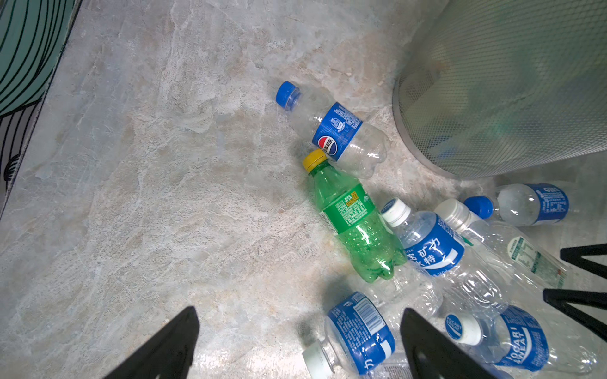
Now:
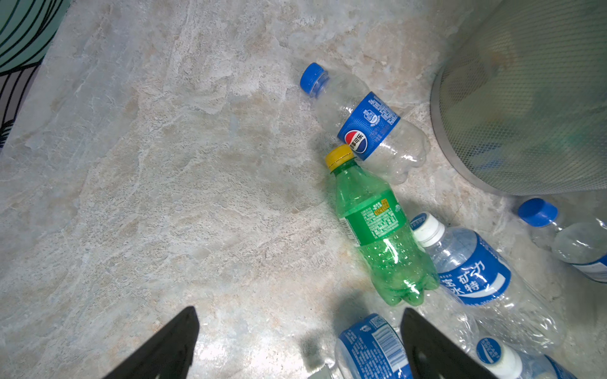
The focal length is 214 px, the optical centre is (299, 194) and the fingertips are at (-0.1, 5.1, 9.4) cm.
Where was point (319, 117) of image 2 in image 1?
[295, 126]
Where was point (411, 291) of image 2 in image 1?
[383, 268]
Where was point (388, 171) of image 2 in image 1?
[357, 168]
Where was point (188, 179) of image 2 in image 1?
[184, 192]
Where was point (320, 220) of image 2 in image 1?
[304, 217]
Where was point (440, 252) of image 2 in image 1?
[405, 231]
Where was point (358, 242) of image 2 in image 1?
[336, 231]
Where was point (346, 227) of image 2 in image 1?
[325, 219]
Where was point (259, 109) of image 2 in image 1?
[242, 125]
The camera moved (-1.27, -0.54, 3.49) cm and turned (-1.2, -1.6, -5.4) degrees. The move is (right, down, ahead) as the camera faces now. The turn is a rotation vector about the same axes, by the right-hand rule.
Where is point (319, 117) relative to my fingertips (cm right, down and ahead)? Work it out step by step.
Match in image 1: (295, 126)
Lens distortion: small, but non-square pixels can throw off triangulation
Estimated depth ~ 24.9 cm
Right of the camera ~ 2.4 cm
Down from the camera ~ -8.5 cm
From the fingertips = (right, down, depth) - fingertips = (2.4, -8.5, 24.9) - (-0.1, 5.1, 9.4) = (2.5, -13.6, 15.5) cm
Is that point where the fingertips would close? no
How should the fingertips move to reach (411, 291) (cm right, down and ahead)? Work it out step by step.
Match in image 1: (383, 268)
Lens distortion: small
Without the rotation = (383, 268) rotated by (1.2, 1.6, 5.4) degrees = (382, 272)
Shift in x = 382 - 411 = -29 px
Pixels from centre = 382 - 299 = 83 px
Depth = (focal length * move right - pixels from centre * move ahead) / shift = (214 * (-1.27) - 83 * 3.49) / (-29) = (-271.78 - 289.67) / (-29) = -561.45 / (-29) = 19.4 cm
Right of the camera ~ 10.2 cm
Down from the camera ~ 8.3 cm
From the fingertips = (right, down, depth) - fingertips = (10.2, 8.3, 19.4) - (-0.1, 5.1, 9.4) = (10.3, 3.2, 10.0) cm
Is that point where the fingertips would close? no
